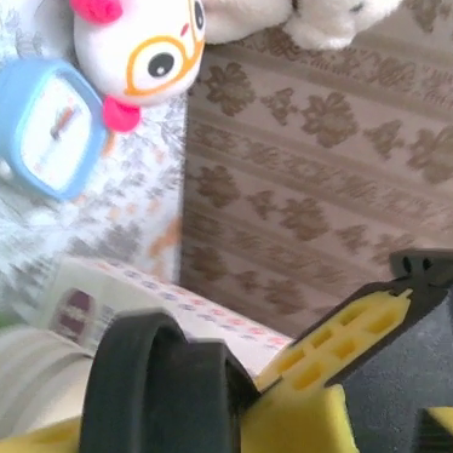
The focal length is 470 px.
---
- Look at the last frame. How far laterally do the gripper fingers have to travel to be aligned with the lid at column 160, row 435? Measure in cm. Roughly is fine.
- Left: 2 cm
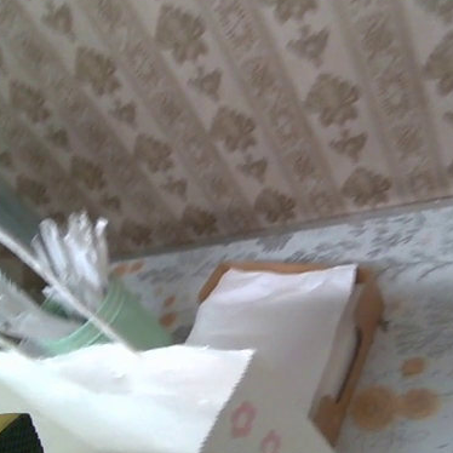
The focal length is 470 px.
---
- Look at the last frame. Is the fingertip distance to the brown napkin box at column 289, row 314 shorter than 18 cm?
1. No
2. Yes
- 1
